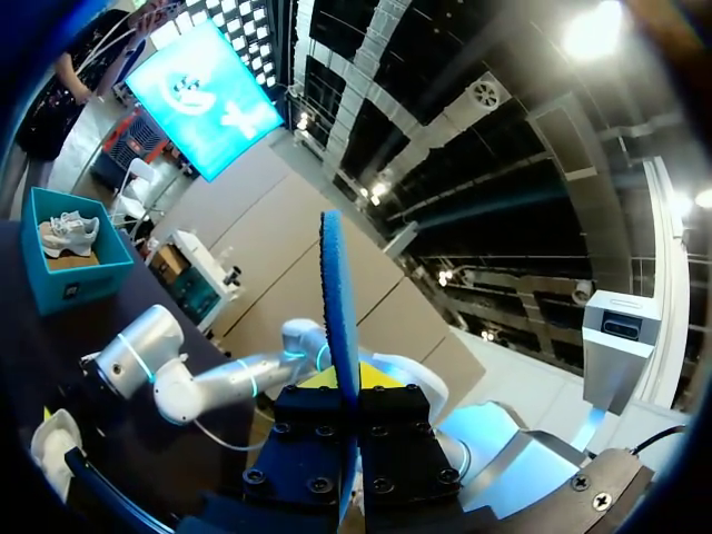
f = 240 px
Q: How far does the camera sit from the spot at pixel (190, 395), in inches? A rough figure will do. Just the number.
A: 12
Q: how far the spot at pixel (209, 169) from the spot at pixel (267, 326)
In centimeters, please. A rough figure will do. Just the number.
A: 142
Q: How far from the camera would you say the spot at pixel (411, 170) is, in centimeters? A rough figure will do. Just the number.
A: 562
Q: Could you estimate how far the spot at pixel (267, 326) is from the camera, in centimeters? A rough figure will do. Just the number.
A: 201
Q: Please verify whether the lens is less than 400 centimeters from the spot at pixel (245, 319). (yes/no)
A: yes
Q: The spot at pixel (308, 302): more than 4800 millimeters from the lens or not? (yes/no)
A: no
